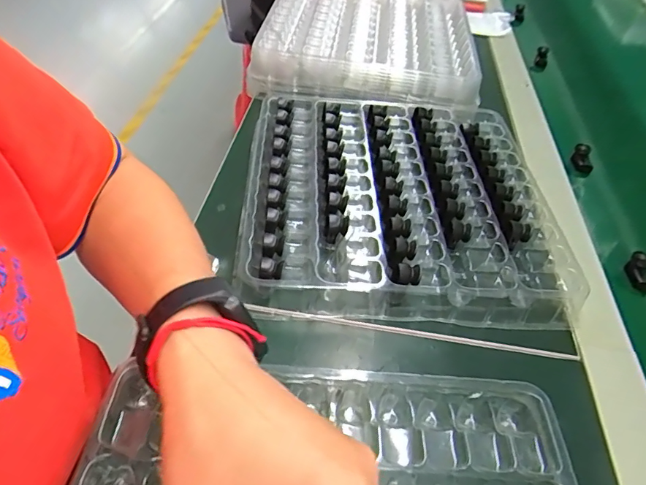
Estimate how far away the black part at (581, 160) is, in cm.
48.8
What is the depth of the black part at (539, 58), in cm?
66.4
